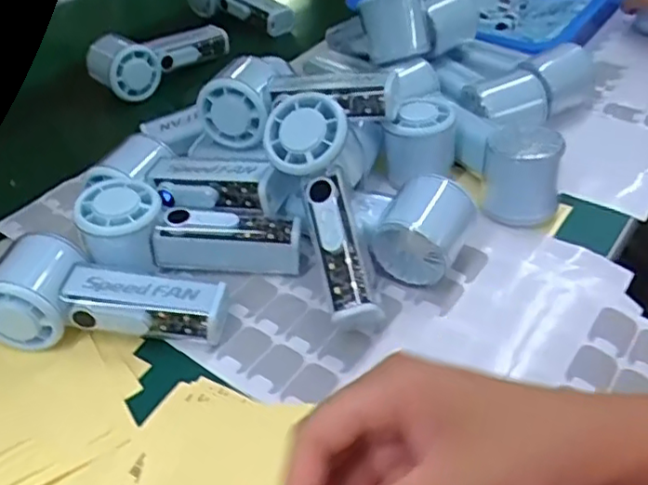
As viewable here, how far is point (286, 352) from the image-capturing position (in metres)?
0.405

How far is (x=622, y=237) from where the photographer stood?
1.594 ft

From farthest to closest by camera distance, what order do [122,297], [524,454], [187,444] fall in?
1. [122,297]
2. [187,444]
3. [524,454]

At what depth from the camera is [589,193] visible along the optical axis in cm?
71.1

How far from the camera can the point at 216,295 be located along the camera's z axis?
0.406 m

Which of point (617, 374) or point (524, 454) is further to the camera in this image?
point (617, 374)

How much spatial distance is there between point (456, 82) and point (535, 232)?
0.631 feet

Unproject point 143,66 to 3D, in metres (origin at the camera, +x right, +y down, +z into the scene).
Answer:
(-0.187, -0.183, 0.662)

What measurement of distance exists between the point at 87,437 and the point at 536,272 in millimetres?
305

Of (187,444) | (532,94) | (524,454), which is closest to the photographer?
(524,454)

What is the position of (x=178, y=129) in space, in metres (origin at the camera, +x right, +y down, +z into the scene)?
(-0.125, -0.098, 0.551)

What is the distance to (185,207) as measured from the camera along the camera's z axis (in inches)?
18.08

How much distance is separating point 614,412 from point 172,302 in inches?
10.26

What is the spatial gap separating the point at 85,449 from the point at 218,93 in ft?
0.894

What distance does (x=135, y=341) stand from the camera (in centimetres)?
41.5

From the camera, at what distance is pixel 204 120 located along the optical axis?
1.655 feet

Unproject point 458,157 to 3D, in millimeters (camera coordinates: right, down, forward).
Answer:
(112, -70, 528)

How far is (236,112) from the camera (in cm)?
49.3

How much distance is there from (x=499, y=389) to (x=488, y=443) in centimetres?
2.3

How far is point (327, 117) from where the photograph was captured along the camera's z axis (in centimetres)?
41.8

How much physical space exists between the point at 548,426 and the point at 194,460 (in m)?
0.199

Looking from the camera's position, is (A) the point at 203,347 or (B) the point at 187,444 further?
(A) the point at 203,347

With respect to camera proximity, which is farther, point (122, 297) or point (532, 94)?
point (532, 94)
